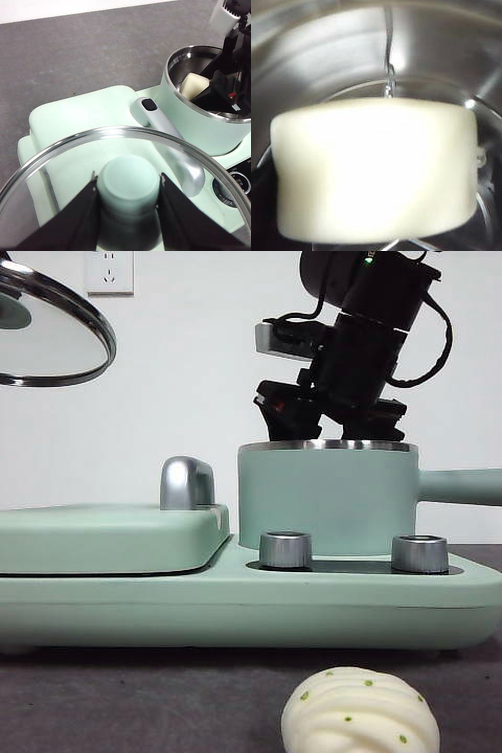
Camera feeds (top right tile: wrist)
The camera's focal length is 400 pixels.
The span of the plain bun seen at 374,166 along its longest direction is 5.5 centimeters.
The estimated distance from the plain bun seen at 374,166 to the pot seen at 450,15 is 4.3 centimeters.
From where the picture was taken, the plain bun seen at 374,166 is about 9.5 centimeters away.
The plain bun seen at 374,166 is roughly 3.4 centimeters across.
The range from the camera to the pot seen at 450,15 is 10.4 centimeters.
